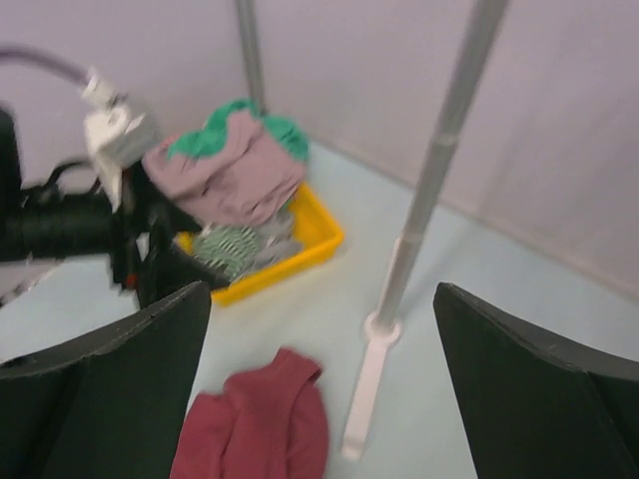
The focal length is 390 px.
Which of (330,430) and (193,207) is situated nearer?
(330,430)

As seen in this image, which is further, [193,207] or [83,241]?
[193,207]

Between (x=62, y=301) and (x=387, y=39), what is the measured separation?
27.87 inches

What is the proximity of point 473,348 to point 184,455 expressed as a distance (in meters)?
0.469

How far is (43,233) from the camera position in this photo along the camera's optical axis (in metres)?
0.283

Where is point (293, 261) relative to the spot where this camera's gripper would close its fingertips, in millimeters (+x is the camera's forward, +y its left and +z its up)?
(473, 48, -15)

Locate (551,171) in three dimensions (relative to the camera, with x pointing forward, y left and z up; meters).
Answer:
(0.622, -0.366, 0.114)

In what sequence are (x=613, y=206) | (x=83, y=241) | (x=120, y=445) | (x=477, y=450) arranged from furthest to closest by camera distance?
(x=613, y=206), (x=83, y=241), (x=477, y=450), (x=120, y=445)

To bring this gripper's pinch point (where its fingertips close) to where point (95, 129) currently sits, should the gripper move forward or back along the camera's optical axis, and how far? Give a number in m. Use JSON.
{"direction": "forward", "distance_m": 0.117}

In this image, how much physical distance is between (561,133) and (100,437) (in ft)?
2.197

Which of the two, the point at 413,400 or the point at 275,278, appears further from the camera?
the point at 275,278

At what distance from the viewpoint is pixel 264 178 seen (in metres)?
0.686

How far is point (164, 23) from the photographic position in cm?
69.1

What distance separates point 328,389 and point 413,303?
0.647 feet

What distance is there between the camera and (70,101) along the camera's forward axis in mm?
631

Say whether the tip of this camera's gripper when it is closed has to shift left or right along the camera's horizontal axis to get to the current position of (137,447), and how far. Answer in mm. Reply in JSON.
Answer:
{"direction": "left", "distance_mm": 43}

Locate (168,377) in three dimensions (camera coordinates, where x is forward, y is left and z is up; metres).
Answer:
(0.109, 0.044, -0.038)

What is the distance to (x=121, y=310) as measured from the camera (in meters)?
0.641

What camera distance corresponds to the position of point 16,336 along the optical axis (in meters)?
0.612

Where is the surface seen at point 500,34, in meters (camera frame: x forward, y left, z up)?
(0.545, -0.249, 0.293)

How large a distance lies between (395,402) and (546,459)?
50.7cm

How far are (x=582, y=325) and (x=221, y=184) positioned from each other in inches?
25.51

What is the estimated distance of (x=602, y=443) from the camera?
0.061 meters

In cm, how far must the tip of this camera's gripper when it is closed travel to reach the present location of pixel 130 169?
22.0

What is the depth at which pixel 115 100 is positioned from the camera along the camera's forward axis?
0.893 ft

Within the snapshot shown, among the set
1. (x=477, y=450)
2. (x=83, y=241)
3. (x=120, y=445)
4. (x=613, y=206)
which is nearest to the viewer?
(x=120, y=445)

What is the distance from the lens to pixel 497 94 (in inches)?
23.66
